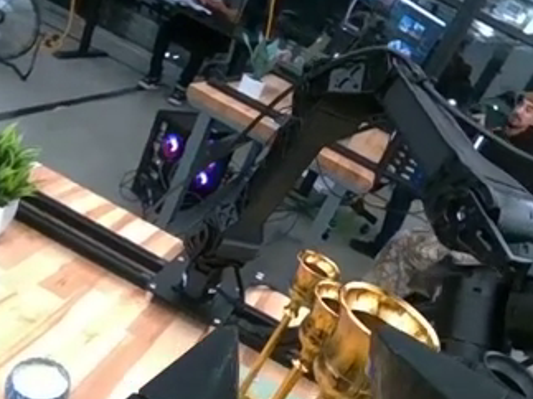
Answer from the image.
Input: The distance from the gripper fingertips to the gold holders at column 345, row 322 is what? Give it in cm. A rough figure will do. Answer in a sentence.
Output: The fingertips are 5cm from the gold holders at column 345, row 322.
